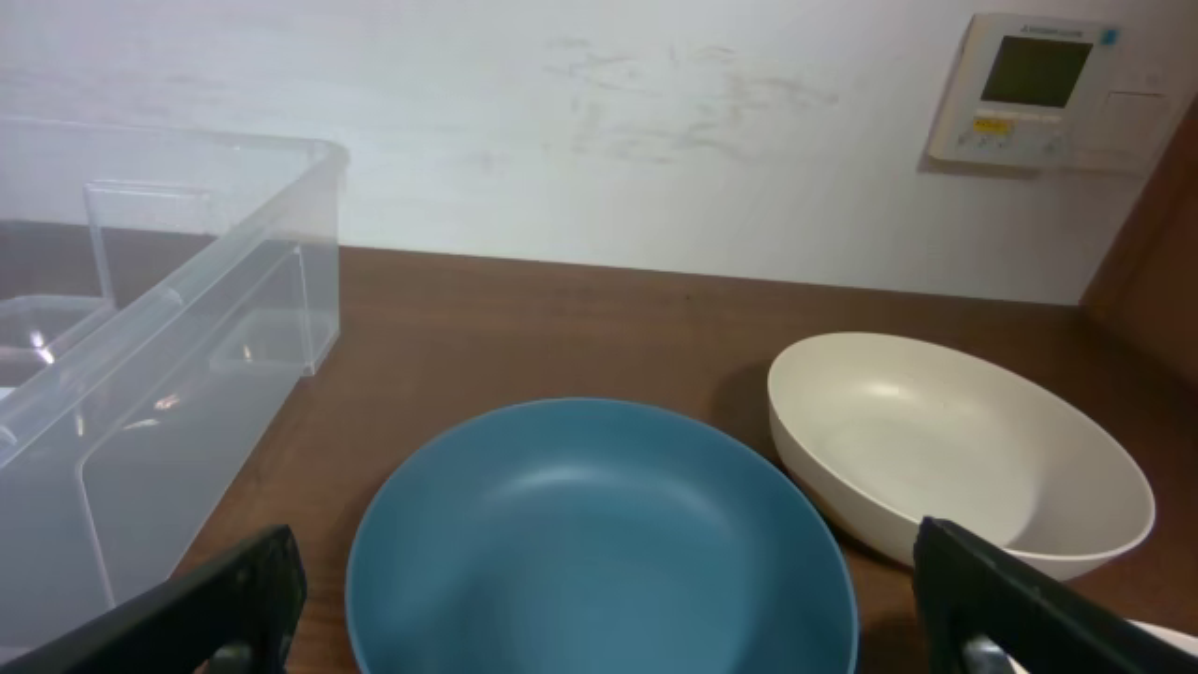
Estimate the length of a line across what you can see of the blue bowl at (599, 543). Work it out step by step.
True size ≈ 20.1 cm
Opposite edges: (356, 535), (832, 535)
Size in pixels = 832 − 356 = 476 px
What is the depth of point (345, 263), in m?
0.57
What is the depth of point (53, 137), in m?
0.42
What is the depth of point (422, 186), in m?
0.59
